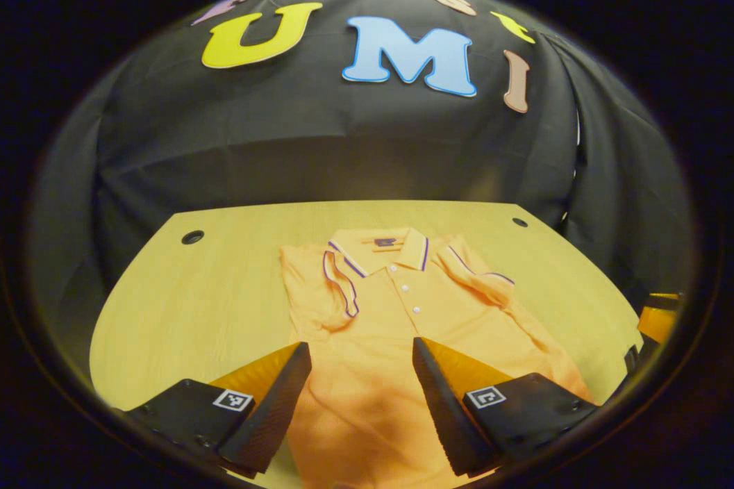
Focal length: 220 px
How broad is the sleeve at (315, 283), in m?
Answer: 0.087 meters
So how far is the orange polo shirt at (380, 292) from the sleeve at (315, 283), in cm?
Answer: 9.2 centimeters
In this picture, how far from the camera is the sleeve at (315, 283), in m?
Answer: 0.301 meters
